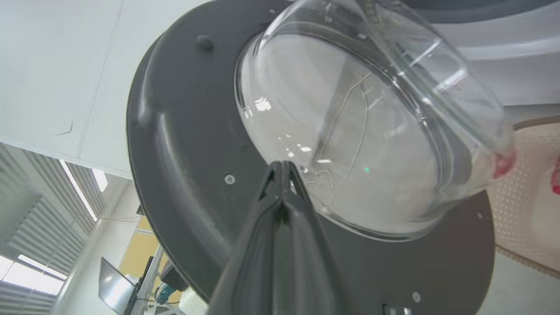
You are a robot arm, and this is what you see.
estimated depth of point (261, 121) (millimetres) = 168
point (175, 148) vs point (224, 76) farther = point (224, 76)
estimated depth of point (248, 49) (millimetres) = 202
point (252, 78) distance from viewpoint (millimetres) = 181
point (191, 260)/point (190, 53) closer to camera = point (191, 260)
